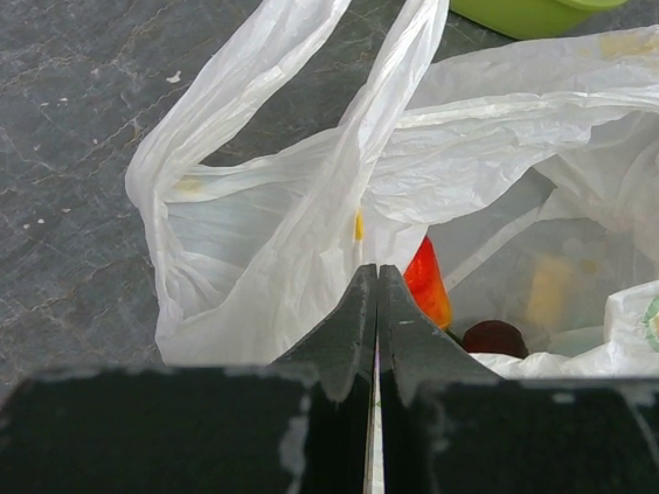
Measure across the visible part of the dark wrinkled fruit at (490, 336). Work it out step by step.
Real size: about 3.4 cm
Endpoints: (464, 334), (522, 340)
Size in pixels = sqrt((522 - 464)^2 + (340 - 334)^2) = 58 px
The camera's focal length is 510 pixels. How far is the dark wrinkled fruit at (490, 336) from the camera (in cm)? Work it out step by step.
Depth = focal length * real size / size in pixels = 510 * 3.4 / 58 = 29.9 cm
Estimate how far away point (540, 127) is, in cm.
18.4
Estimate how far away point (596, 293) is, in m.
0.35
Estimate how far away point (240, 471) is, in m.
0.03
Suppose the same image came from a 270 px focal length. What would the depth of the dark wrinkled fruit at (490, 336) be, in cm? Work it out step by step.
Depth = focal length * real size / size in pixels = 270 * 3.4 / 58 = 15.8 cm
